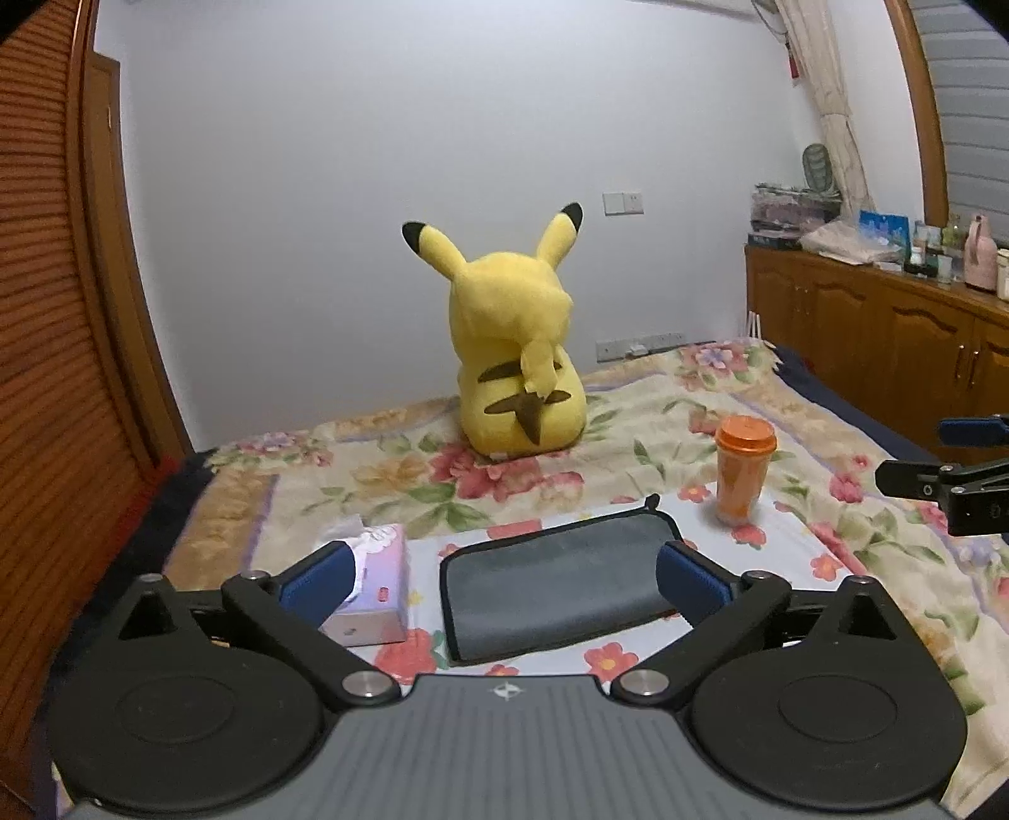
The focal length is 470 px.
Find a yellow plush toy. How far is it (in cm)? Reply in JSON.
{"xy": [509, 306], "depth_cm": 74.7}
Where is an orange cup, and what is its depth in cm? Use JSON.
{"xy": [744, 439], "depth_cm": 52.7}
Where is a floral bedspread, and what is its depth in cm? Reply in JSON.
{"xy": [404, 465], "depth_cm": 90.7}
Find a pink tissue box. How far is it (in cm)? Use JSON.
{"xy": [369, 619], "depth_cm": 45.9}
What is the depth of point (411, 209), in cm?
156.9
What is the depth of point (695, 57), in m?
1.42
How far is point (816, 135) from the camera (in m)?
1.47
